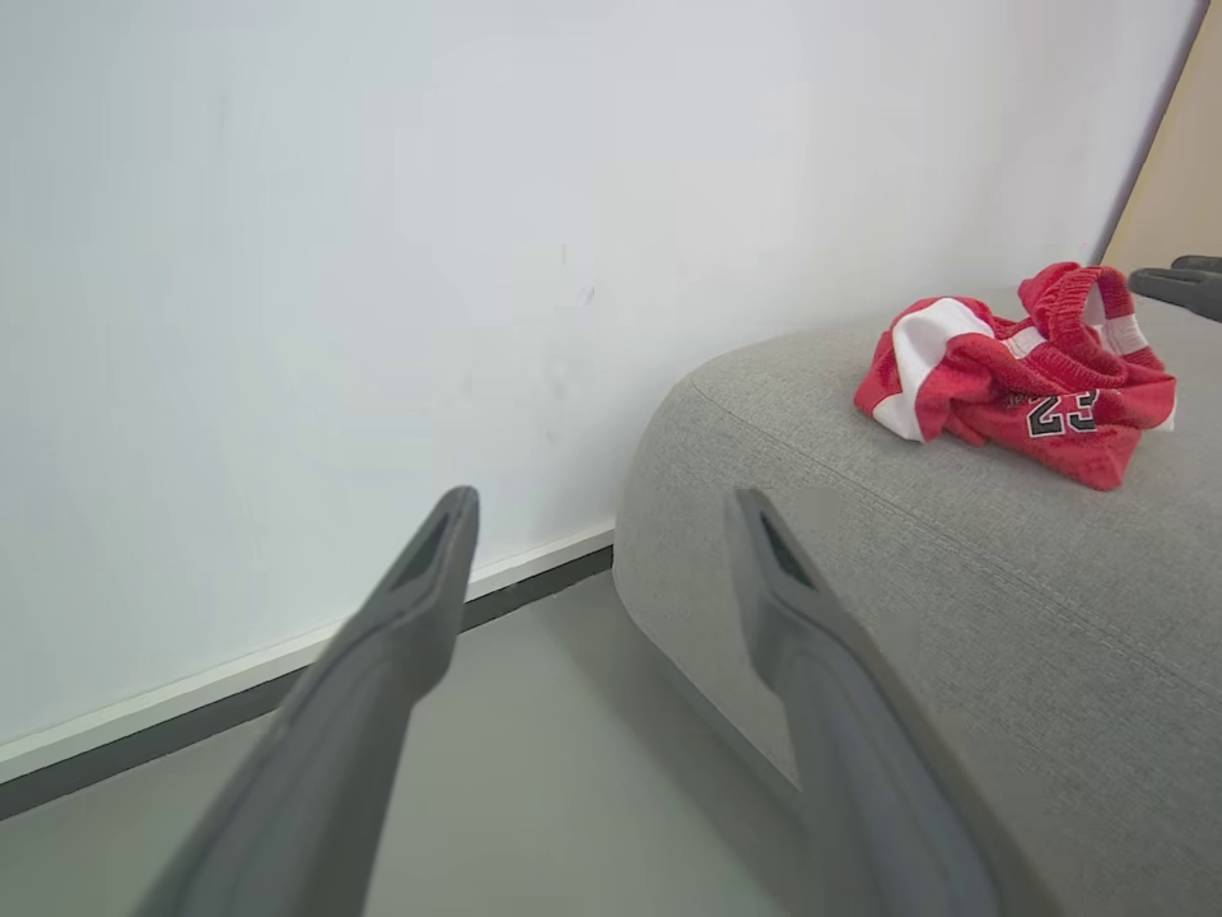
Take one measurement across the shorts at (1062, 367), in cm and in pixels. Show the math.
Physical size ≈ 16.4 cm
Edge pixels: (891, 323), (1175, 397)
Apparent size = sqrt((1175 - 891)^2 + (397 - 323)^2) = 293 px
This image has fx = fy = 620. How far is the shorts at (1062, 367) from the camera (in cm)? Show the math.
Distance from the camera = focal length * physical size / apparent size = 620 * 16.4 / 293 = 34.7 cm
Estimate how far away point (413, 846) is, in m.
0.467
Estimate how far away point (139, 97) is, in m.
0.314
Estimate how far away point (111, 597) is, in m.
0.425
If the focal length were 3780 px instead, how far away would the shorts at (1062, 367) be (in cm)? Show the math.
Distance from the camera = focal length * physical size / apparent size = 3780 * 16.4 / 293 = 211.6 cm
